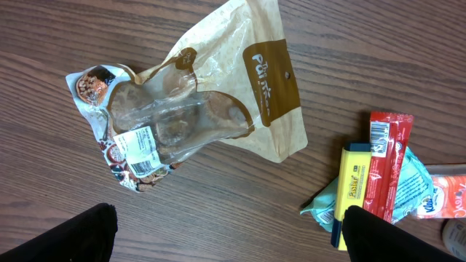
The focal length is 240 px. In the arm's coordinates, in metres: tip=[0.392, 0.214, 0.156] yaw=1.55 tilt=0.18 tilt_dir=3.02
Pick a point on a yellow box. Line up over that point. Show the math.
Yellow box: pixel (355, 191)
Where the gripper would land: (229, 133)
Error right in the image ≈ 0.121 m
Error up in the image ≈ -0.054 m
Image right, in the arm's axes = (cos(yaw), sin(yaw)) = (cos(1.55), sin(1.55)) = (0.021, 1.000)
Image up, in the arm's axes = (-sin(yaw), cos(yaw)) = (-1.000, 0.021)
Move = error right * image right + error up * image up = 0.121 * (0.021, 1.000) + (-0.054) * (-1.000, 0.021) = (0.057, 0.120) m
New position = tip + move = (0.392, 0.214) + (0.057, 0.120) = (0.449, 0.334) m
Distance to move = sqrt(0.057^2 + 0.120^2) = 0.133 m
Lined up before moving (within 0.02 m)? 0.133 >= 0.02, so no
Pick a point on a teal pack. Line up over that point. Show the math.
Teal pack: pixel (411, 191)
Where the gripper would land: (229, 133)
Error right in the image ≈ 0.176 m
Error up in the image ≈ -0.054 m
Image right, in the arm's axes = (cos(yaw), sin(yaw)) = (cos(1.55), sin(1.55)) = (0.021, 1.000)
Image up, in the arm's axes = (-sin(yaw), cos(yaw)) = (-1.000, 0.021)
Move = error right * image right + error up * image up = 0.176 * (0.021, 1.000) + (-0.054) * (-1.000, 0.021) = (0.058, 0.175) m
New position = tip + move = (0.392, 0.214) + (0.058, 0.175) = (0.450, 0.389) m
Distance to move = sqrt(0.058^2 + 0.175^2) = 0.184 m
Lined up before moving (within 0.02 m)? 0.184 >= 0.02, so no
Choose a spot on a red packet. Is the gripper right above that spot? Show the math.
Red packet: pixel (385, 167)
Where the gripper would land: (229, 133)
Error right in the image ≈ 0.147 m
Error up in the image ≈ -0.030 m
Image right, in the arm's axes = (cos(yaw), sin(yaw)) = (cos(1.55), sin(1.55)) = (0.021, 1.000)
Image up, in the arm's axes = (-sin(yaw), cos(yaw)) = (-1.000, 0.021)
Move = error right * image right + error up * image up = 0.147 * (0.021, 1.000) + (-0.030) * (-1.000, 0.021) = (0.033, 0.146) m
New position = tip + move = (0.392, 0.214) + (0.033, 0.146) = (0.425, 0.360) m
Distance to move = sqrt(0.033^2 + 0.146^2) = 0.150 m
Lined up (within 0.02 m)? 0.150 >= 0.02, so no
